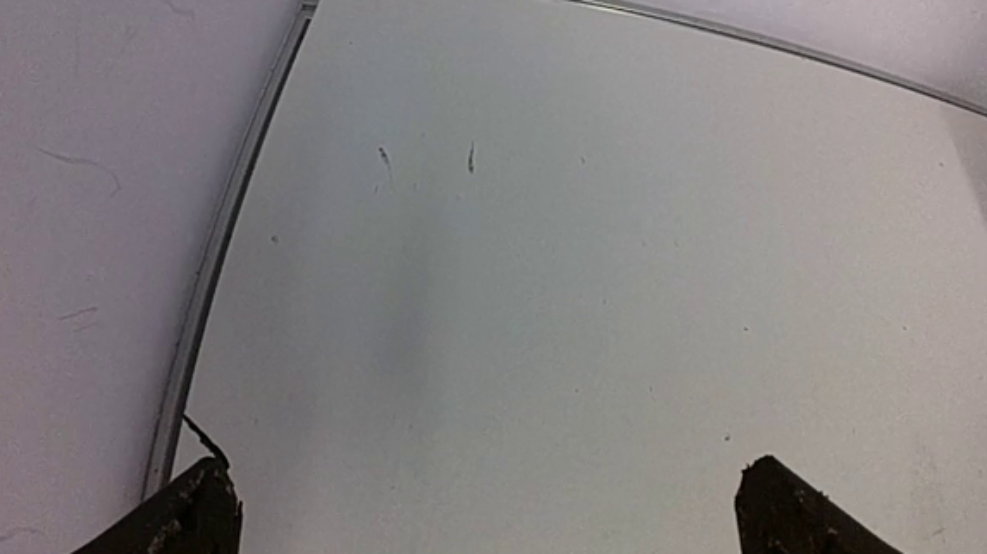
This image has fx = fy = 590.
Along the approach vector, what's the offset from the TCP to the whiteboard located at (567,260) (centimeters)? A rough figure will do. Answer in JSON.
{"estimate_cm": 28}
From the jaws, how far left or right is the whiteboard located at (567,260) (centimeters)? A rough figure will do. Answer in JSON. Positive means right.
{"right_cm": 5}
